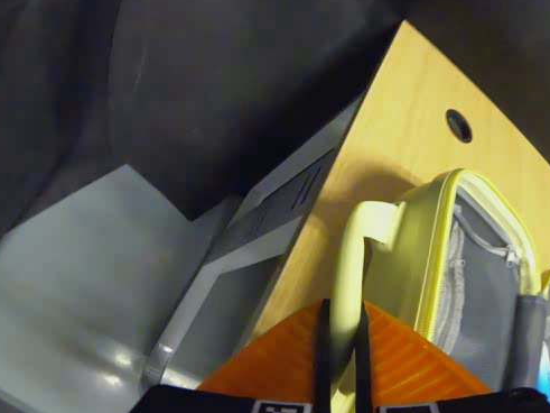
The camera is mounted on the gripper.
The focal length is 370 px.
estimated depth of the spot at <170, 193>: 93.3 cm
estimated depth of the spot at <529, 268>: 30.3 cm
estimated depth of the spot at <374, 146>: 35.1 cm
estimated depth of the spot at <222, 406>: 7.7 cm
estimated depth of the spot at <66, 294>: 84.5 cm
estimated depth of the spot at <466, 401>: 7.0 cm
